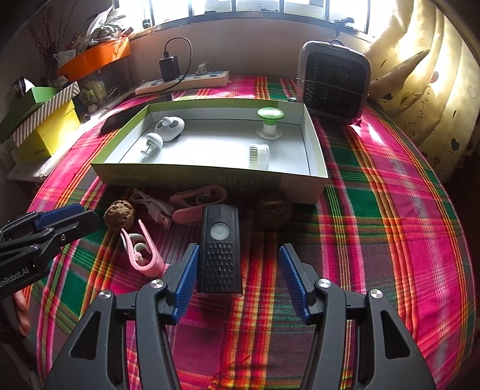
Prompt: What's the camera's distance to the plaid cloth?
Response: about 12.9 centimeters

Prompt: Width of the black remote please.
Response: about 2.5 centimeters

